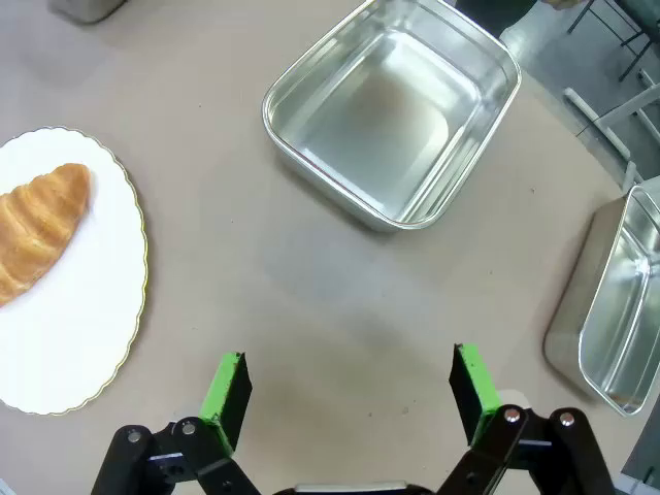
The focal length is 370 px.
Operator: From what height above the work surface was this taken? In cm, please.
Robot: It's 25.2 cm up.
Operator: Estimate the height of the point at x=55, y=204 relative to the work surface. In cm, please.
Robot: Its height is 3.2 cm.
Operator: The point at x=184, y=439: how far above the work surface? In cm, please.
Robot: Its height is 15.4 cm.
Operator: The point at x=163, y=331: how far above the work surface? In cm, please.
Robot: It's 0.0 cm up.
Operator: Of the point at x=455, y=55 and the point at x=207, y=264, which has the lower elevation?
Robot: It's the point at x=207, y=264.
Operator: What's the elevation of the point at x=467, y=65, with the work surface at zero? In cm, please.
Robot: It's 2.0 cm up.
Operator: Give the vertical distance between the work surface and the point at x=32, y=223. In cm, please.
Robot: Its height is 3.6 cm.
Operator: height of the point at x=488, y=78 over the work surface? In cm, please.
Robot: Its height is 2.8 cm.
